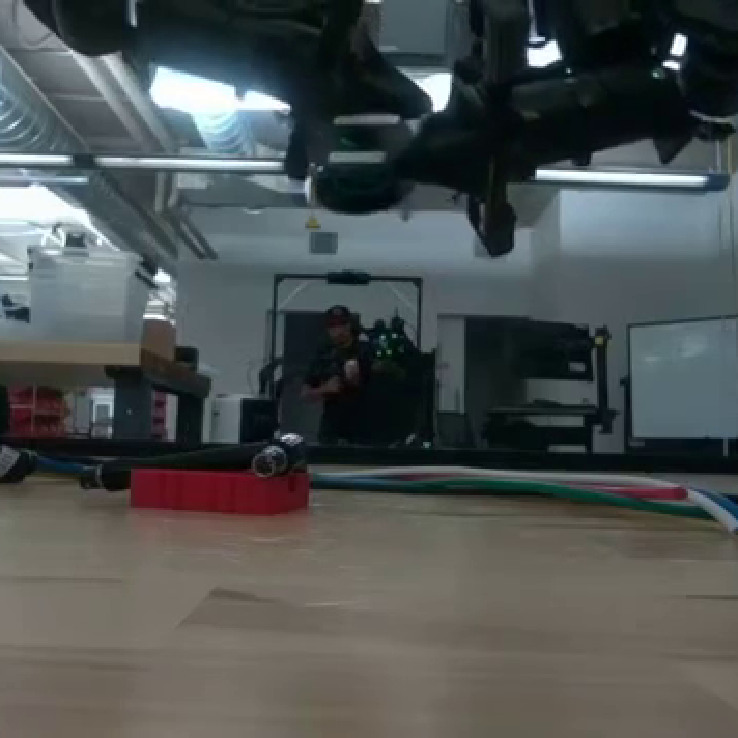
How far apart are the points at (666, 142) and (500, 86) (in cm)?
13.1
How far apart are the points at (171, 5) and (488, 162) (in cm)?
23.9
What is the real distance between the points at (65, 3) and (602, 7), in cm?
35.6
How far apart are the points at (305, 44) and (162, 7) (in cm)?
9.7
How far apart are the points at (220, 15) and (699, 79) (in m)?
0.324
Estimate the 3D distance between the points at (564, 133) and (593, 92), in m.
0.032
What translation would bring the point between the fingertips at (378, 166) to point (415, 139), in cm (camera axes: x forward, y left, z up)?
-0.7, -2.5, 1.6
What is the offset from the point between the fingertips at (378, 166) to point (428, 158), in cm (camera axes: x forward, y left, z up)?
-1.4, -3.3, 0.1
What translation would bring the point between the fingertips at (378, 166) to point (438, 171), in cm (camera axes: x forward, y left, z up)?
-0.6, -4.0, -0.5
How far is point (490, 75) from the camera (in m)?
0.432
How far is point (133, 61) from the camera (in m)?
0.465
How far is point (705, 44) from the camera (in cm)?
43.2
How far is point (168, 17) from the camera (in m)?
0.454
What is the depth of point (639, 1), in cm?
47.3
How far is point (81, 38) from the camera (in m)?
0.467
